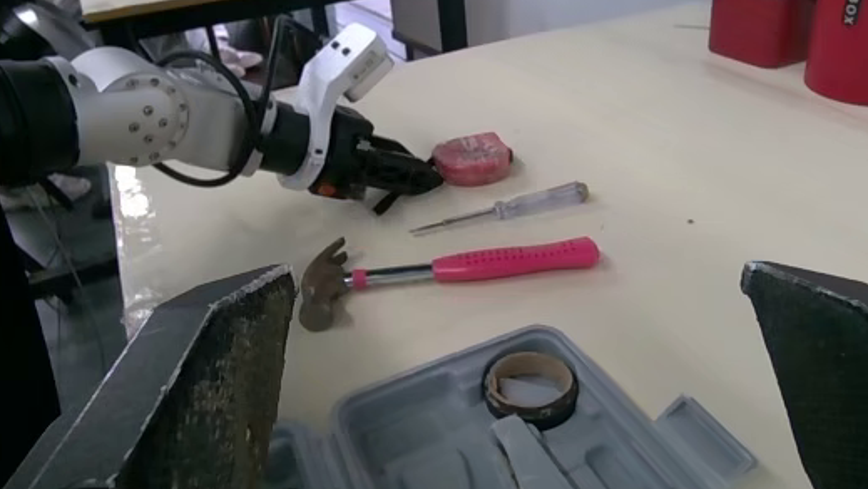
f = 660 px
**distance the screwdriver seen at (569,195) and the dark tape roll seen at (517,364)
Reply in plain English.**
Measured in 3D, the distance from the screwdriver seen at (569,195) to the dark tape roll seen at (517,364) is 0.178 m.

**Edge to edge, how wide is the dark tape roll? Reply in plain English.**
The dark tape roll measures 0.043 m across.

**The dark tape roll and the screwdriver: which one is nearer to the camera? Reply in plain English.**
Comparing how far the dark tape roll and the screwdriver are from the camera, the nearer is the dark tape roll.

